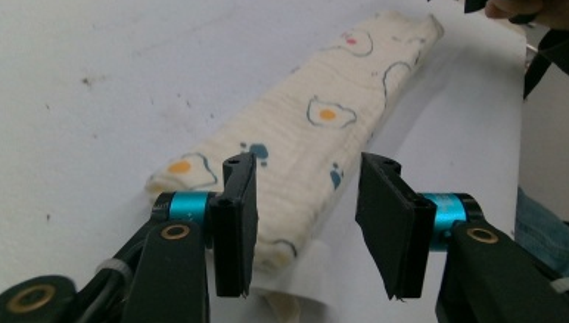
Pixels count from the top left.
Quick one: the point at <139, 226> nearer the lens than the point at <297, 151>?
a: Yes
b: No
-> a
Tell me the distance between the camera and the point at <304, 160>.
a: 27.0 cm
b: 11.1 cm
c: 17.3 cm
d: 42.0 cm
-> c
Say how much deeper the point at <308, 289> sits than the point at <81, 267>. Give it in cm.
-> 2.0 cm
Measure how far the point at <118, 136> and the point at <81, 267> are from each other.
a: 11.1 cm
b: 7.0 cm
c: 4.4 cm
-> b
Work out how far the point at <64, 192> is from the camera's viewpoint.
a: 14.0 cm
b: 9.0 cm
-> a
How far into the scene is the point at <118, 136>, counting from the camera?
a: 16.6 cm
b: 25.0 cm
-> a
